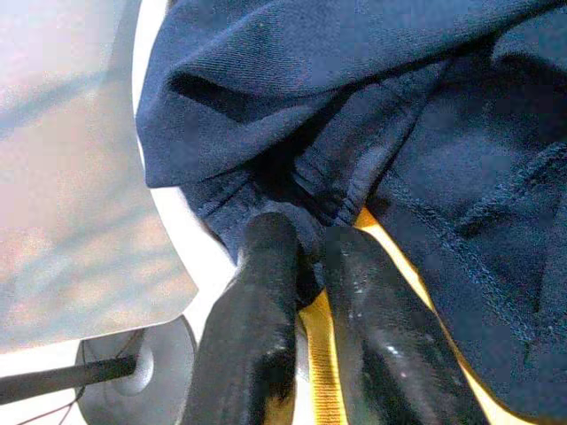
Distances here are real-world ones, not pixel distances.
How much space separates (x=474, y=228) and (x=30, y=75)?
7.23 inches

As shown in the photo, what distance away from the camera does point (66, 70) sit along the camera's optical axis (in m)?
0.163

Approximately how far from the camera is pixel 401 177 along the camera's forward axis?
0.381 feet

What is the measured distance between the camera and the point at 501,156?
10.1 centimetres

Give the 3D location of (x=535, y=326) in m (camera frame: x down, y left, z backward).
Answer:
(0.028, -0.062, -0.086)

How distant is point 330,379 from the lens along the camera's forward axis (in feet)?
0.307

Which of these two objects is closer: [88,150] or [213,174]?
[213,174]

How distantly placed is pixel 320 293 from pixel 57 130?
15.0 centimetres

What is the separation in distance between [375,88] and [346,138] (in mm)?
17

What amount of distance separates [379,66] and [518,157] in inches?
1.85

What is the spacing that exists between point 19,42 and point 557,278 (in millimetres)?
205

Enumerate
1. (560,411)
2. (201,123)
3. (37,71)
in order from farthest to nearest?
(37,71), (201,123), (560,411)

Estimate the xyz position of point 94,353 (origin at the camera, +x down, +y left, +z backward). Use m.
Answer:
(0.309, 0.420, -0.769)

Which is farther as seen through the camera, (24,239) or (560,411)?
(24,239)

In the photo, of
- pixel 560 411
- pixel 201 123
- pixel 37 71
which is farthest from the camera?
pixel 37 71

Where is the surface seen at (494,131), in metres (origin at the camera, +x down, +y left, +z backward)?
(-0.024, -0.062, -0.102)

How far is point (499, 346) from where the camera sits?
3.50 inches

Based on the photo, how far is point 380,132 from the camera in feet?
0.363

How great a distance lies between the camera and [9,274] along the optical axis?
6.40 inches

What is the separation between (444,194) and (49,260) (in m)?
0.187

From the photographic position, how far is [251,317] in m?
0.059

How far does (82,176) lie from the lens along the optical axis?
0.608ft

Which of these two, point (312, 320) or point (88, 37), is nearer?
point (312, 320)
